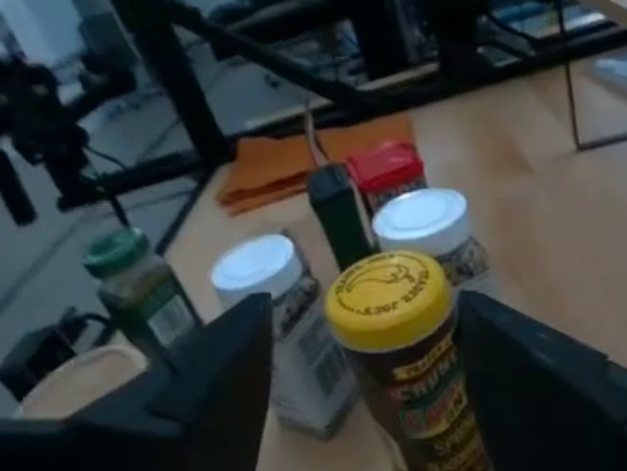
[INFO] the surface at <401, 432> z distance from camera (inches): 8.6
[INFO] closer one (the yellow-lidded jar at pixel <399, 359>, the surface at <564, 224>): yellow-lidded jar at pixel <399, 359>
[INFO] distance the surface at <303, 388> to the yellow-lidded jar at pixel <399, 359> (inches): 3.7
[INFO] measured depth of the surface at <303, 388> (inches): 10.8
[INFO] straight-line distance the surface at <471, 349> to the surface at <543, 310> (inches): 9.7
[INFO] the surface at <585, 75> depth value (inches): 23.3
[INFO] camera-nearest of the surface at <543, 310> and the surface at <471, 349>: surface at <471, 349>
